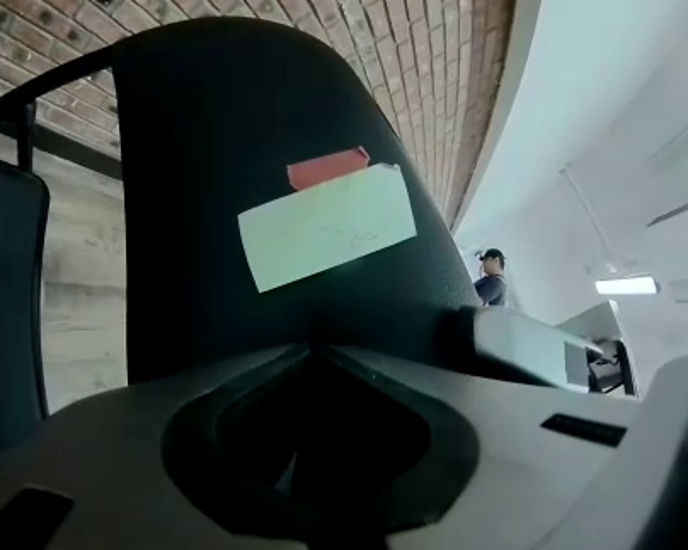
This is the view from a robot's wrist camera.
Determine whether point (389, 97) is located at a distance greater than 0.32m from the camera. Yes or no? Yes.
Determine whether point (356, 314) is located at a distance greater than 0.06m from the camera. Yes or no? Yes.
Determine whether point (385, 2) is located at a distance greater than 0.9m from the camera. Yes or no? No.
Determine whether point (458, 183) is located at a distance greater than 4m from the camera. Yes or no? No.
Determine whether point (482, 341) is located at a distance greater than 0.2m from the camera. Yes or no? No.
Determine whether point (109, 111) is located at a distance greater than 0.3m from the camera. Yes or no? Yes.
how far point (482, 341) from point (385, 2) 0.749m.
